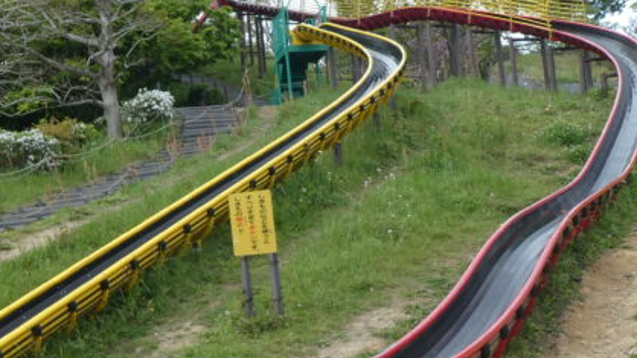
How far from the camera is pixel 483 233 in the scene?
54.6ft

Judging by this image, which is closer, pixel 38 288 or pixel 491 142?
pixel 38 288

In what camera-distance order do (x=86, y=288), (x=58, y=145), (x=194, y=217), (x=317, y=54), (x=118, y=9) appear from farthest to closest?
1. (x=317, y=54)
2. (x=118, y=9)
3. (x=58, y=145)
4. (x=194, y=217)
5. (x=86, y=288)

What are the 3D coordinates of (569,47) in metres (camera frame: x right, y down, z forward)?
(8.22, -4.26, 34.48)

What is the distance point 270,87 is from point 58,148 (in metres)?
17.6

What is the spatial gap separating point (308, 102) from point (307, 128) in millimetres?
8976

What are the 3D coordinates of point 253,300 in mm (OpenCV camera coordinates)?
(-908, 1702, 13794)

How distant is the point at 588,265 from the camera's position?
576 inches

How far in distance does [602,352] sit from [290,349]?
3623 mm

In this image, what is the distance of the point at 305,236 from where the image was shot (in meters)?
17.8

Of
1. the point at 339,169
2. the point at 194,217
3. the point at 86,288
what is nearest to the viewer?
the point at 86,288

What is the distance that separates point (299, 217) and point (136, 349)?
6.15 metres

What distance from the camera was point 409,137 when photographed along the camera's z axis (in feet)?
78.3

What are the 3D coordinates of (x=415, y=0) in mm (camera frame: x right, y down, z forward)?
(3340, -6221, 36420)

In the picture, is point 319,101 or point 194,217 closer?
point 194,217

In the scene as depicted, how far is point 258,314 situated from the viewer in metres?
13.4

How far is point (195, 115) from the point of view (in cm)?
3202

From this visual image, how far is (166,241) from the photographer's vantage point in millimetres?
15556

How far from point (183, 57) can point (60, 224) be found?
58.6 feet

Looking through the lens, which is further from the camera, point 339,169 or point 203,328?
point 339,169

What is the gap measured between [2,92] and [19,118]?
4.53ft

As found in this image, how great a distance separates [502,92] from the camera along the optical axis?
2960 centimetres

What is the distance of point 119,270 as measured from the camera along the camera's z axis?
14122 millimetres
